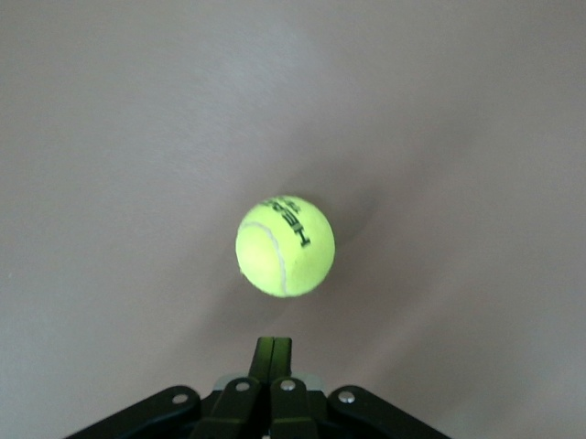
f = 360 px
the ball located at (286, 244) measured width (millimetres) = 63
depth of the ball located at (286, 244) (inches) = 8
